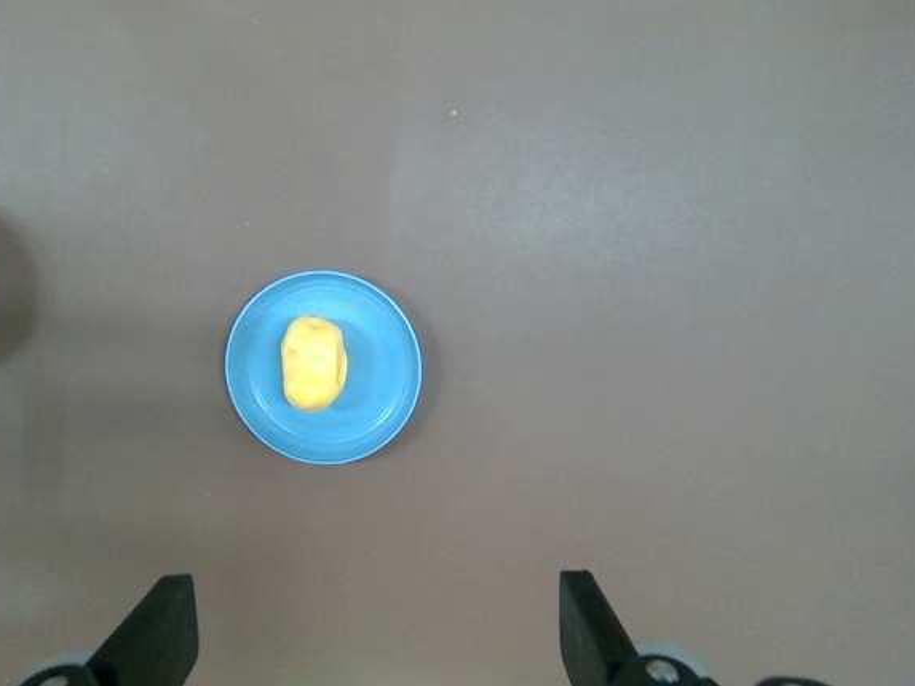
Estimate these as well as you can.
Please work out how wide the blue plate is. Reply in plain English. The blue plate is roughly 20 cm across.
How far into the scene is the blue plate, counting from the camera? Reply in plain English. The estimated depth of the blue plate from the camera is 65 cm.
